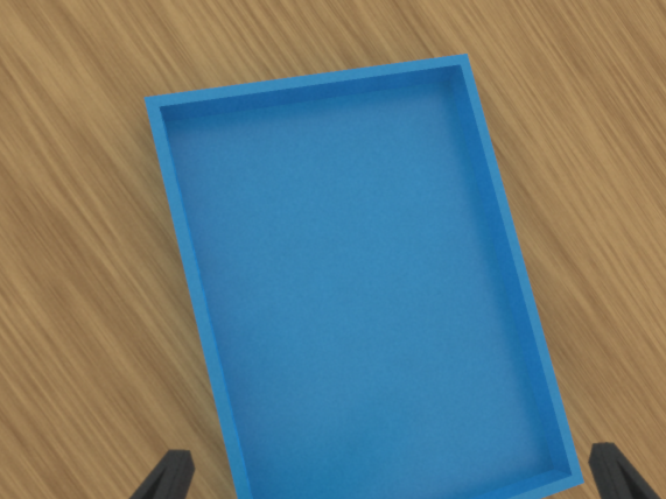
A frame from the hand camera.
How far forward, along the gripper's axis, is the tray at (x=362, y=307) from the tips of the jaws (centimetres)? 10.1 cm or so.
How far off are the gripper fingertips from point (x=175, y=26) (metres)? It's 0.193 m.
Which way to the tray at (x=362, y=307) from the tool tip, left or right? Left.
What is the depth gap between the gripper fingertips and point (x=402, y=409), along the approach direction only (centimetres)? Point (x=402, y=409): 7.7 cm.
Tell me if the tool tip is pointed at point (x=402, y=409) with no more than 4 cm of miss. nope
